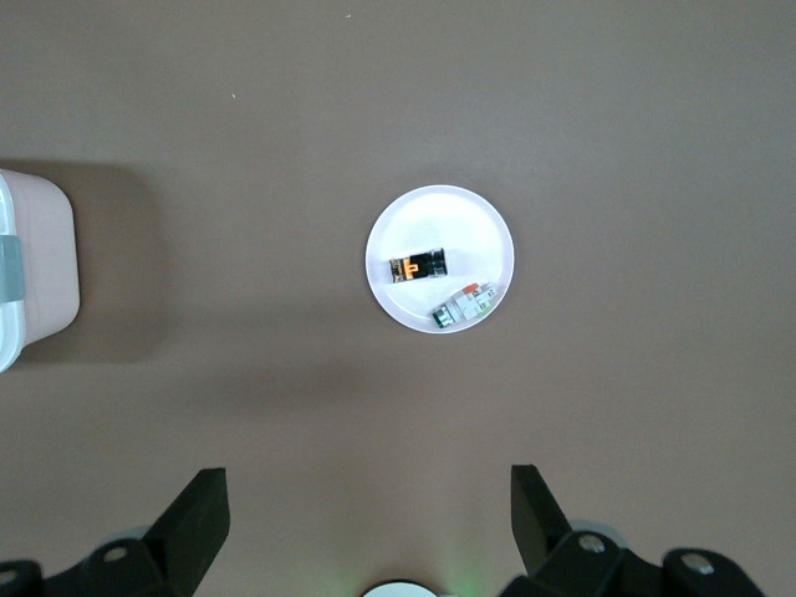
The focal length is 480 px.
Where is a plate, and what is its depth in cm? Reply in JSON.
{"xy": [445, 217], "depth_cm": 60.3}
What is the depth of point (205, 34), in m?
0.57
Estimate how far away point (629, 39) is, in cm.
57.2
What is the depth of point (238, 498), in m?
0.67
